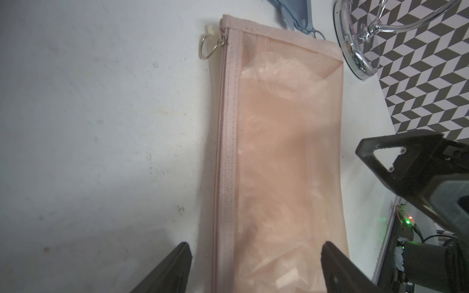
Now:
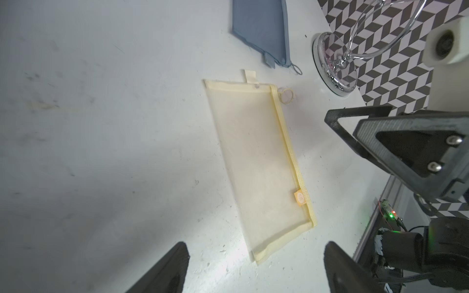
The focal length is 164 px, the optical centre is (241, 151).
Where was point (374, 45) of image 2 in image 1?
[399, 19]
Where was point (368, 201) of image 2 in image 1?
[385, 206]
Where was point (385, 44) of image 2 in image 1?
[414, 19]
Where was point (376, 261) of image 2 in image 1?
[396, 278]
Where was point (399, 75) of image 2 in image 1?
[422, 58]
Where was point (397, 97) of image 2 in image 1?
[416, 85]
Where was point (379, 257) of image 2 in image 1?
[399, 273]
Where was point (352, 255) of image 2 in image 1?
[372, 273]
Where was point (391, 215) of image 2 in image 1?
[408, 221]
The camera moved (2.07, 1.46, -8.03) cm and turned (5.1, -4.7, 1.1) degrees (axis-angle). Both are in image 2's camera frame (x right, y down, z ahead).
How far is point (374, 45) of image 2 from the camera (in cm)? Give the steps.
Same point in image 1: (399, 19)
Lens distortion: small, but non-square pixels can throw off triangulation
Depth by eye ≈ 44.0 cm
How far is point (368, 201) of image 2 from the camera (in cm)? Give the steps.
Same point in image 1: (385, 206)
Lens distortion: small
Corrected for the turn = (385, 206) rotated by (-5.1, 4.7, -1.1) degrees = (418, 225)
Shift in x = 418 - 368 = 50 px
Pixels from centre = 418 - 241 = 177 px
Depth = (focal length · move right - pixels from centre · move ahead) / shift = (164 · 2.07 - 177 · (-8.03)) / 50 = (339.48 - (-1421.31)) / 50 = 1760.79 / 50 = 35.2 cm
